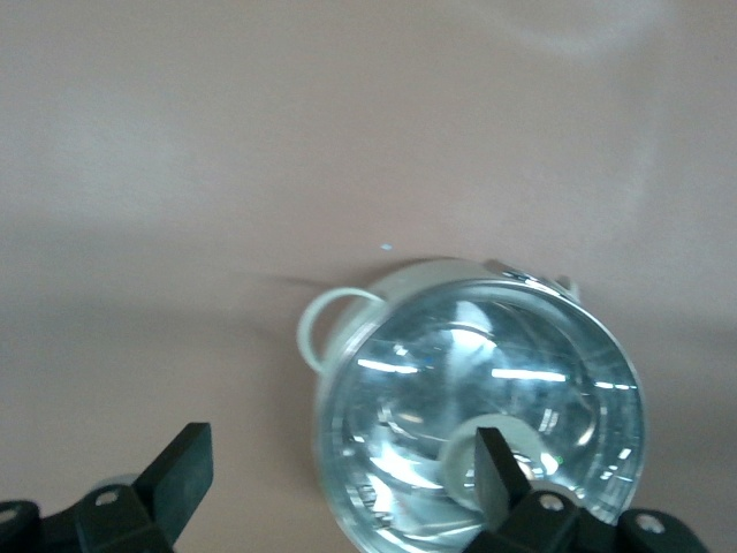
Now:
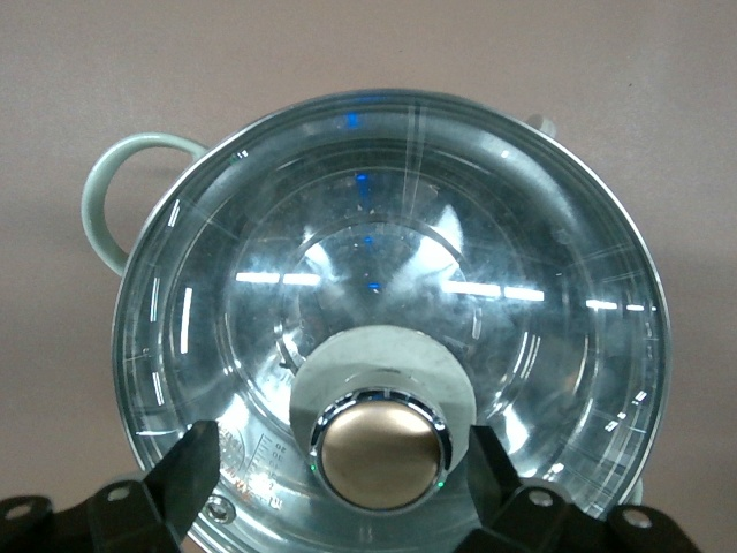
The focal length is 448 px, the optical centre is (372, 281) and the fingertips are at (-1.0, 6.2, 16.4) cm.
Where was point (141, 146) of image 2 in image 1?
[338, 296]
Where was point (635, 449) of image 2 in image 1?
[622, 494]
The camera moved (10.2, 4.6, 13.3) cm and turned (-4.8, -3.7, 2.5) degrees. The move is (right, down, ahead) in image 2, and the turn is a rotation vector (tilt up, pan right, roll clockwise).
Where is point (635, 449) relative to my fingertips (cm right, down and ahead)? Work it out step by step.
Same point in image 1: (622, 494)
Lens distortion: small, but there's too little parallax to triangulate reliably
Depth by eye ~ 19.5 cm
Right of the camera ~ 11.6 cm
Down from the camera ~ 7.4 cm
From the fingertips = (right, down, depth) - fingertips = (11.6, 7.4, 19.5) - (-1.0, 6.2, 16.4) = (12.6, 1.2, 3.1) cm
Would the fingertips close on that exact spot? no
